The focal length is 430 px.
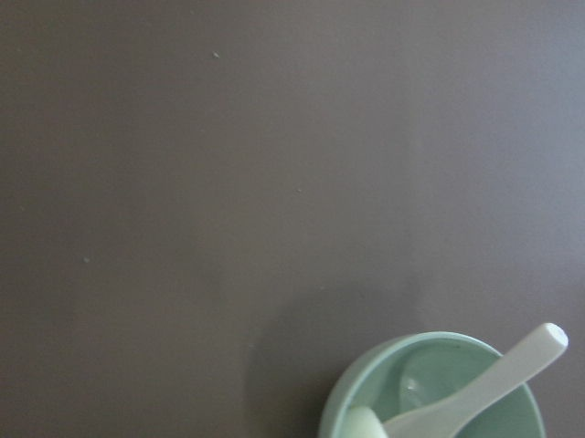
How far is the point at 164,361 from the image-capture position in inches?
9.32

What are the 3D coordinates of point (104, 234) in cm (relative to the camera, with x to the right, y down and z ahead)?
(-10.4, 0.7, 23.5)

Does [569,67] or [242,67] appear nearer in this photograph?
[242,67]

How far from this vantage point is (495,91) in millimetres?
335

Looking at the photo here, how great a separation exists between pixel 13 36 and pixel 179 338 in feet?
0.624

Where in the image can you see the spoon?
(494, 388)

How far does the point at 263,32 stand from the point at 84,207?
15.6 centimetres

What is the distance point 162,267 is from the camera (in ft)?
0.794

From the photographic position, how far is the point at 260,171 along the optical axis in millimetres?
266

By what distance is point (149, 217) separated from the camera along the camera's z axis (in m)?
0.243

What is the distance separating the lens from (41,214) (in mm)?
227

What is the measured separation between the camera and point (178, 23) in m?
0.260

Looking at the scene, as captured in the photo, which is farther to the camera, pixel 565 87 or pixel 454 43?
pixel 565 87

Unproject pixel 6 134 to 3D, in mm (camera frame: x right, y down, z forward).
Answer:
(-153, -46, 226)

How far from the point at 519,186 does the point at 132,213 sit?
0.284m

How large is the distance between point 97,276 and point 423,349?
19.2cm

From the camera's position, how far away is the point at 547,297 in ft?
1.078

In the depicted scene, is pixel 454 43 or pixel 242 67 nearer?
pixel 242 67
